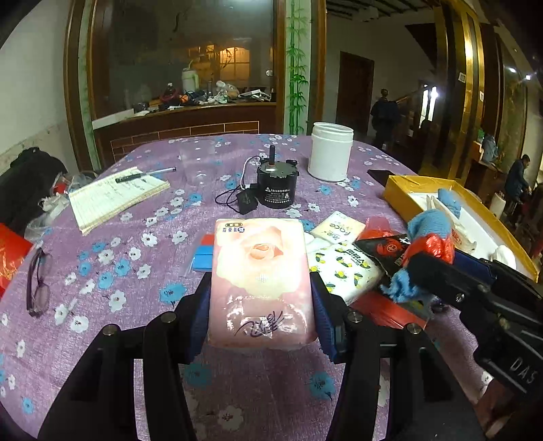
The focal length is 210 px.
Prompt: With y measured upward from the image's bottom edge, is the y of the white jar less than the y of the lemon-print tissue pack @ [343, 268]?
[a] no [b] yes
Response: [a]

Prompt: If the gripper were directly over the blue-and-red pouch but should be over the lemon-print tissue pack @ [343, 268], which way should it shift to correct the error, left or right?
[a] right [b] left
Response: [a]

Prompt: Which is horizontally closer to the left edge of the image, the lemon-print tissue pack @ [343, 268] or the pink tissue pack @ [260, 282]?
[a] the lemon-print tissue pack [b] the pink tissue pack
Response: [b]

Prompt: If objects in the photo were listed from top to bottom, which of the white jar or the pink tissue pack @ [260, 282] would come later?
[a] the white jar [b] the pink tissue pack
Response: [b]

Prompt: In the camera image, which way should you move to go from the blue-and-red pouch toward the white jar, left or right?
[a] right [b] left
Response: [a]

